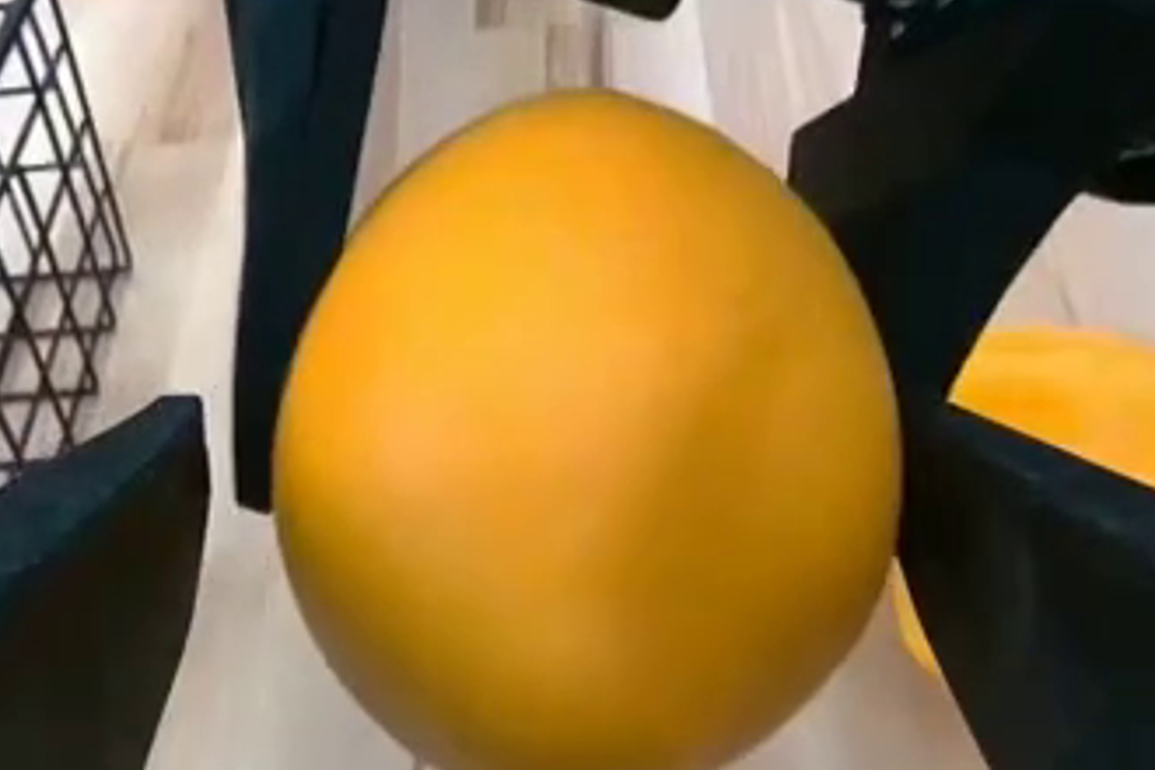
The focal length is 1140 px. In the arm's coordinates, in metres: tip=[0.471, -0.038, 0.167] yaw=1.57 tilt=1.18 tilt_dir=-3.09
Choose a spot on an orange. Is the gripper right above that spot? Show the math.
Orange: pixel (589, 481)
Spot straight below the gripper: (552, 443)
Error right in the picture ≈ 0.002 m
Error up in the picture ≈ -0.018 m
Picture right, in the arm's axes = (cos(yaw), sin(yaw)) = (cos(1.57), sin(1.57)) = (0.001, 1.000)
Picture up, in the arm's axes = (-sin(yaw), cos(yaw)) = (-1.000, 0.001)
Move = error right × picture right + error up × picture up = 0.002 × (0.001, 1.000) + (-0.018) × (-1.000, 0.001) = (0.018, 0.002) m
Goal = tip + move = (0.471, -0.038) + (0.018, 0.002) = (0.489, -0.036) m
Length of the move = √(0.018² + 0.002²) = 0.018 m
Lined up (within 0.02 m)? 0.018 < 0.02, so yes
